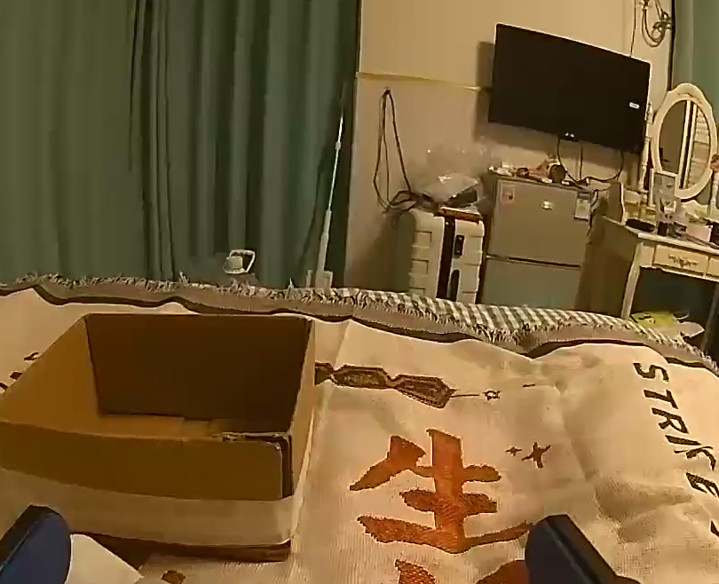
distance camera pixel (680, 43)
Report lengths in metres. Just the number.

2.007

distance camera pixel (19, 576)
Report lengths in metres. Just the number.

0.071

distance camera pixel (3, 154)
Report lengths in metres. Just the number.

1.245

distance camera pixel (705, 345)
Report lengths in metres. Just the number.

2.174

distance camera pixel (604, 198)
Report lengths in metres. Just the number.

2.195

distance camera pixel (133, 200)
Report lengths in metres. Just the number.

2.200

